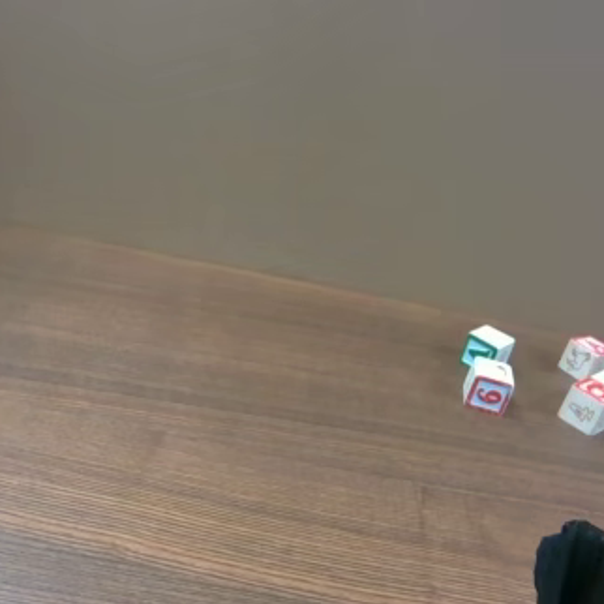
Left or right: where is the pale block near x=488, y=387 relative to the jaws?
Right
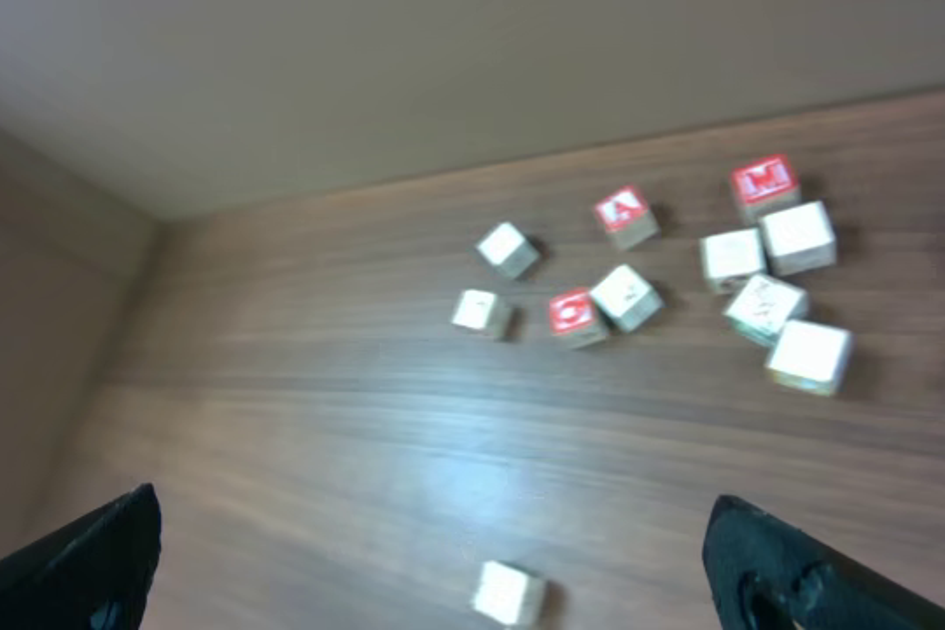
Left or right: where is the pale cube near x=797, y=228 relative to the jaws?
Right
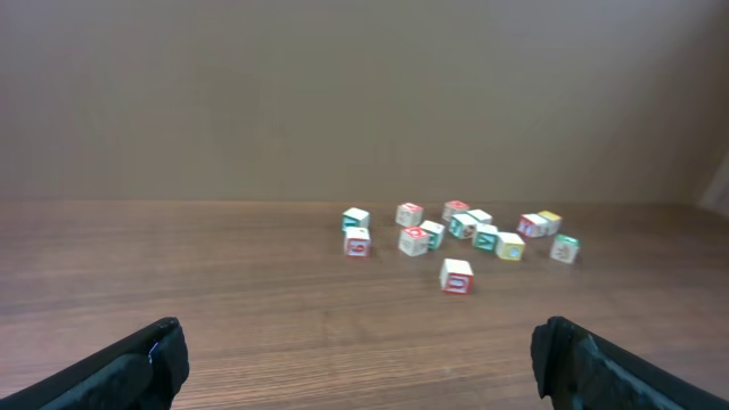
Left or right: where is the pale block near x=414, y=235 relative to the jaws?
Right
